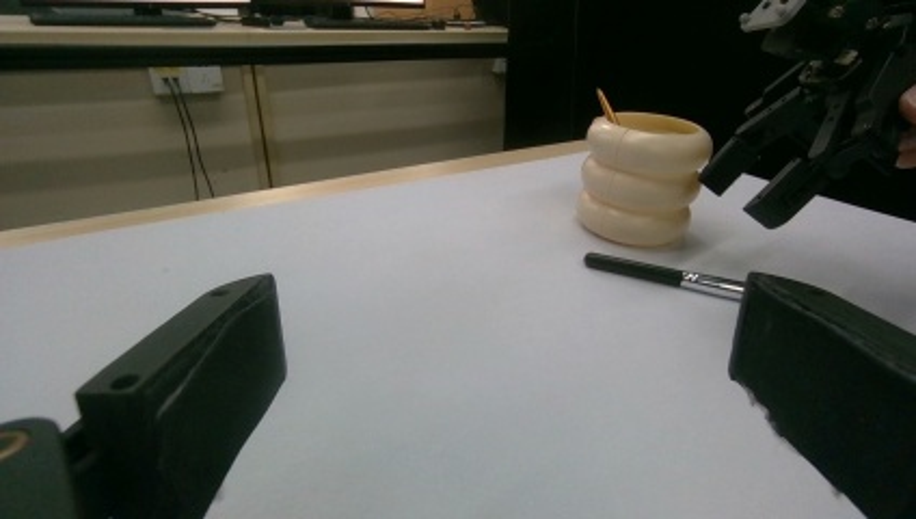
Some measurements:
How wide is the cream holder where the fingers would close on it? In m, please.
around 0.098 m
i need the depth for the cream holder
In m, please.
around 0.367 m
